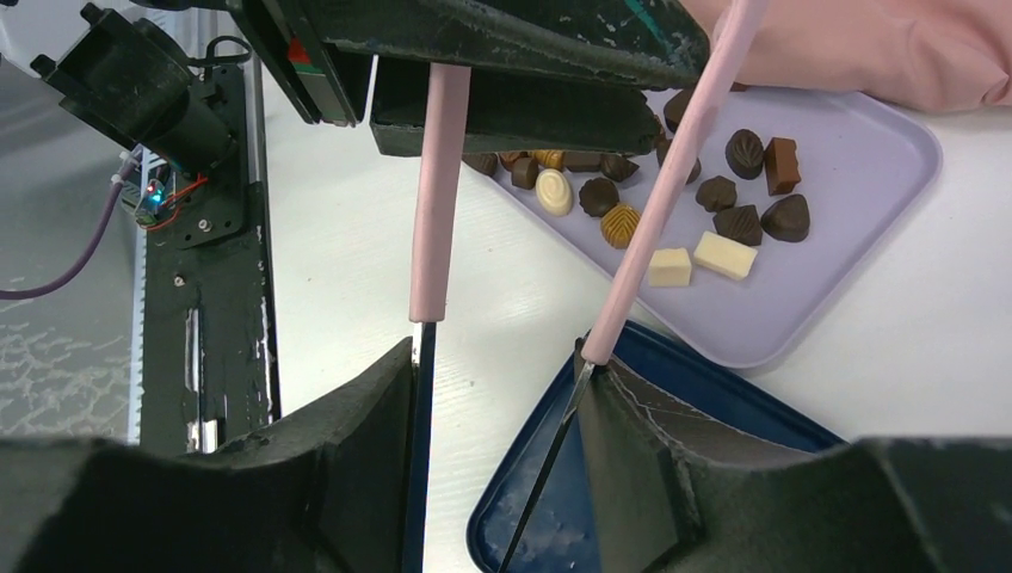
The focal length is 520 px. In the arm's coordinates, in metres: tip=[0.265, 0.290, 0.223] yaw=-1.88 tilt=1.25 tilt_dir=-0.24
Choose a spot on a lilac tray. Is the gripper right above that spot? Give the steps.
Lilac tray: at (869, 152)
Spot straight below the gripper: (561, 423)
Offset right in the picture ~ 0.223 m
Offset up in the picture ~ 0.180 m
Picture right, in the arm's axes = (cos(yaw), sin(yaw)) = (cos(-1.88), sin(-1.88)) = (-0.304, -0.953)
Picture up, in the arm's axes = (-sin(yaw), cos(yaw)) = (0.953, -0.304)
Move = offset right * picture right + offset up * picture up = 0.223 * (-0.304, -0.953) + 0.180 * (0.953, -0.304) = (0.104, -0.267) m
Goal = tip + move = (0.265, 0.290) + (0.104, -0.267) = (0.369, 0.023) m
Distance to move = sqrt(0.104**2 + (-0.267)**2) = 0.287 m
Lined up (within 0.02 m)? 0.287 >= 0.02, so no
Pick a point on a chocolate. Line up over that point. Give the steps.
Chocolate: at (785, 221)
Spot straight below the gripper: (561, 423)
Offset right in the picture ~ 0.154 m
Offset up in the picture ~ 0.125 m
Picture right, in the arm's axes = (cos(yaw), sin(yaw)) = (cos(-1.88), sin(-1.88)) = (-0.304, -0.953)
Picture up, in the arm's axes = (-sin(yaw), cos(yaw)) = (0.953, -0.304)
Move = offset right * picture right + offset up * picture up = 0.154 * (-0.304, -0.953) + 0.125 * (0.953, -0.304) = (0.072, -0.185) m
Goal = tip + move = (0.265, 0.290) + (0.072, -0.185) = (0.337, 0.105) m
Distance to move = sqrt(0.072**2 + (-0.185)**2) = 0.199 m
Lined up before the move (within 0.02 m)? 0.199 >= 0.02, so no
